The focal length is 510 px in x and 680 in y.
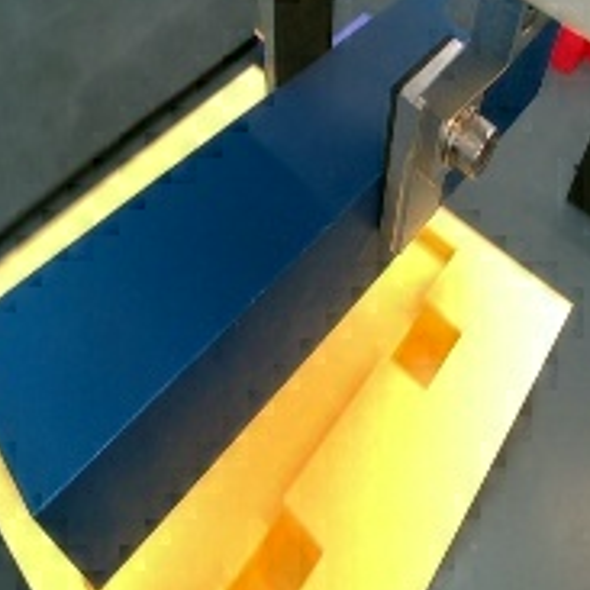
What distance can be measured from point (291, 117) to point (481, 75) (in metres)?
0.05

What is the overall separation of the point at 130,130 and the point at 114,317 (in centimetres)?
31.6

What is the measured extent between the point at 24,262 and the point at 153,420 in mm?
205

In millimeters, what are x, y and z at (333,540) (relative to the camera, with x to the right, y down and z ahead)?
(15, 72, 200)

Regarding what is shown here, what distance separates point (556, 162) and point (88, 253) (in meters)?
0.37

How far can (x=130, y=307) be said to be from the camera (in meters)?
0.10

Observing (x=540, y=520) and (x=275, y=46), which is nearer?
(x=275, y=46)

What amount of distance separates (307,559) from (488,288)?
0.435 ft

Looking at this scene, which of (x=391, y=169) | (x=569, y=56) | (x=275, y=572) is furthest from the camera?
(x=569, y=56)

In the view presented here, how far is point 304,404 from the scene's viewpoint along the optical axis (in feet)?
0.78

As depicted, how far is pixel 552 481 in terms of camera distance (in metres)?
0.26

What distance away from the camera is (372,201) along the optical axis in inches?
4.92

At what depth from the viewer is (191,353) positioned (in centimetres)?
9.9

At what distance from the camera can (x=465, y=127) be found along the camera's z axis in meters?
0.10

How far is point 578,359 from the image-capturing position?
29.6cm

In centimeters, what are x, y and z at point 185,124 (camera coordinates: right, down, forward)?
(-6.8, -8.0, 31.5)

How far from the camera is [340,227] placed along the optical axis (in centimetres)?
11.8

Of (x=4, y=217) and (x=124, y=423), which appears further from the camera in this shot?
(x=4, y=217)

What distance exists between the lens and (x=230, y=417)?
12.2 centimetres

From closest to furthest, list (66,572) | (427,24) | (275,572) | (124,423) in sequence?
(124,423) → (427,24) → (66,572) → (275,572)

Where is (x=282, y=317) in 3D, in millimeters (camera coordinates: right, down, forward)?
(-3, 4, 116)
